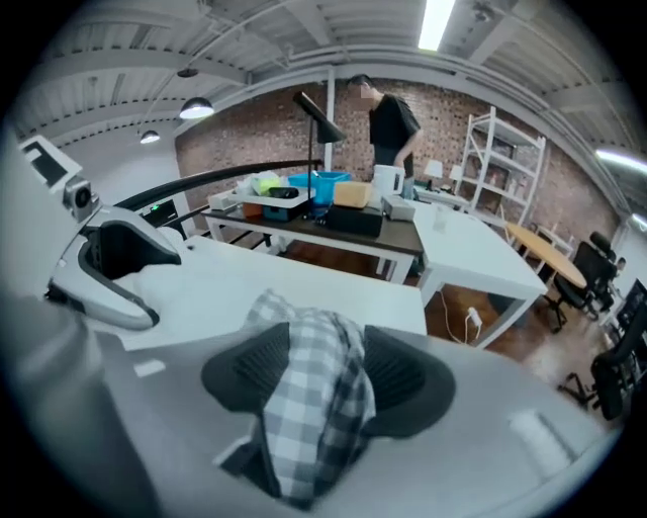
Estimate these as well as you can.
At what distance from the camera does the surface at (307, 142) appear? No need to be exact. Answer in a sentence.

I'd say 237 cm.

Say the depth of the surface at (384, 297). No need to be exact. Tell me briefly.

30 cm.

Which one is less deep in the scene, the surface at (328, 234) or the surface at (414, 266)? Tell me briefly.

Going with the surface at (328, 234).

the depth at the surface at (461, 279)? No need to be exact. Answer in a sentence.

I'd estimate 40 cm.

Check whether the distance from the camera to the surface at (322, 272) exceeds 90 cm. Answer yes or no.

no

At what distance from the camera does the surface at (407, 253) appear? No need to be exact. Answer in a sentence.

That's 49 cm.

